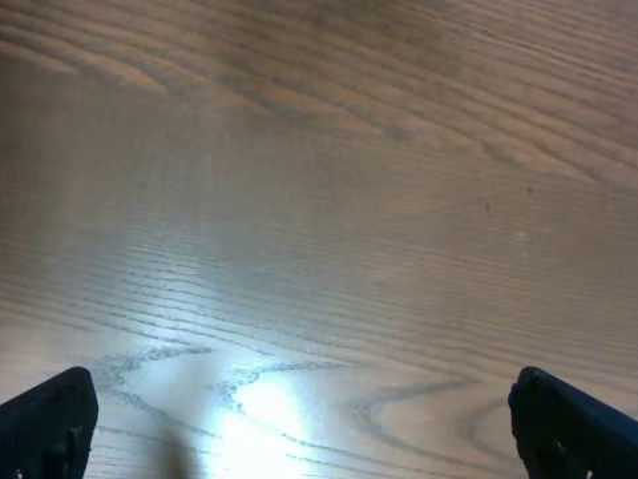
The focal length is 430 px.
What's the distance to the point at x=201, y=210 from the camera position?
~315 millimeters.
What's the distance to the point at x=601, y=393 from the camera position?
~394 millimeters.
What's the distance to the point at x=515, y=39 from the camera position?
~337 millimeters.
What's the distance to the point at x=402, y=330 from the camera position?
~354 millimeters.
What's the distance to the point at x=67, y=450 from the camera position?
~86 millimeters.
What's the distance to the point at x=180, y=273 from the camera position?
~318 millimeters.
